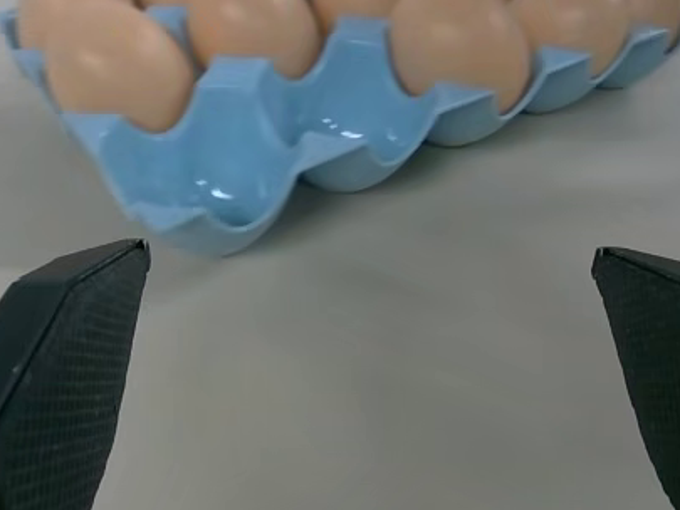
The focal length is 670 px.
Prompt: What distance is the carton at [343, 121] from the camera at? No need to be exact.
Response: 0.21 meters

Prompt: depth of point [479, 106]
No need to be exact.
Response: 0.20 meters

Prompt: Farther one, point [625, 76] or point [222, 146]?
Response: point [625, 76]

